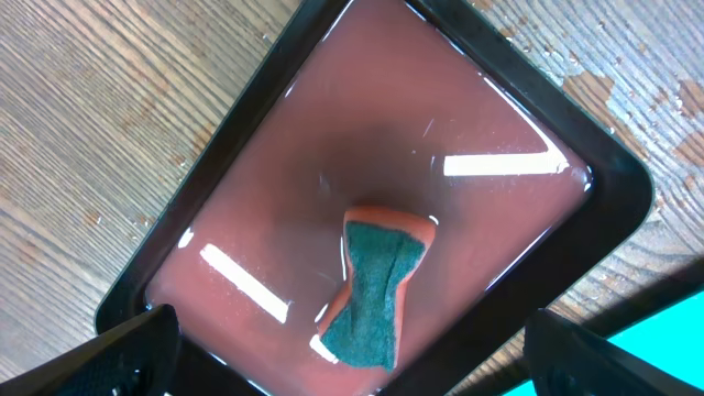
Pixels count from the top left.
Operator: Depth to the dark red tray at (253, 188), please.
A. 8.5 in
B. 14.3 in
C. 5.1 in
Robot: A
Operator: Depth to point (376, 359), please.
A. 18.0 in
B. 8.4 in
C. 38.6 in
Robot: B
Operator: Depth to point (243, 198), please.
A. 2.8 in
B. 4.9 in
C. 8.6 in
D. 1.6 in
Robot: C
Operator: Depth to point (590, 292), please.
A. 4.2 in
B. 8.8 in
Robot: B
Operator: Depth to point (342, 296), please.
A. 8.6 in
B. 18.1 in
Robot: A
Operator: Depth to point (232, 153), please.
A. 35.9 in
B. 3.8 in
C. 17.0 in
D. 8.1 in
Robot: D
